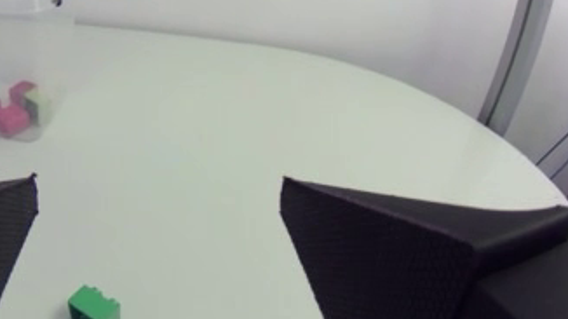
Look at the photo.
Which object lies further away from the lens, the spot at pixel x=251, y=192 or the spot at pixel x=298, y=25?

The spot at pixel x=298, y=25 is more distant.

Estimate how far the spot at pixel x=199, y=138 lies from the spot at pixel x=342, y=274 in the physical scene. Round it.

approx 0.41 metres

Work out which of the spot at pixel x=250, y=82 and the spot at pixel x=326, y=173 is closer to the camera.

The spot at pixel x=326, y=173 is closer to the camera.

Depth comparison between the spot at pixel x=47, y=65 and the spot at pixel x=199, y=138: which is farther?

That would be the spot at pixel x=199, y=138.

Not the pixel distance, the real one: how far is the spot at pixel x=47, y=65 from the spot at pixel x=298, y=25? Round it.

I get 0.53 metres.

